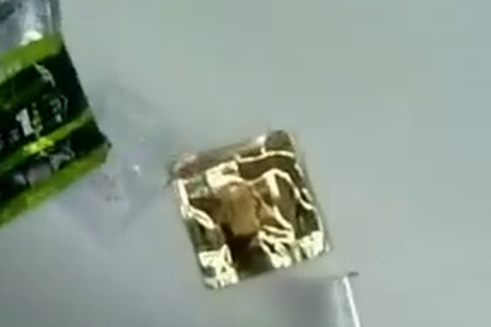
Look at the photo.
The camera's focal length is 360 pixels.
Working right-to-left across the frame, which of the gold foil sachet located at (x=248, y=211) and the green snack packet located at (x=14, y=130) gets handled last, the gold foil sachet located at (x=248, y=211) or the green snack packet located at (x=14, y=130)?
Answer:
the green snack packet
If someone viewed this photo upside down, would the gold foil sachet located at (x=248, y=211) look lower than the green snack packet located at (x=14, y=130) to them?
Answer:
no
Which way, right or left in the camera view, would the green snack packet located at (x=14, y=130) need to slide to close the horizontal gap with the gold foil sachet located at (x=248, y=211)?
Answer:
right
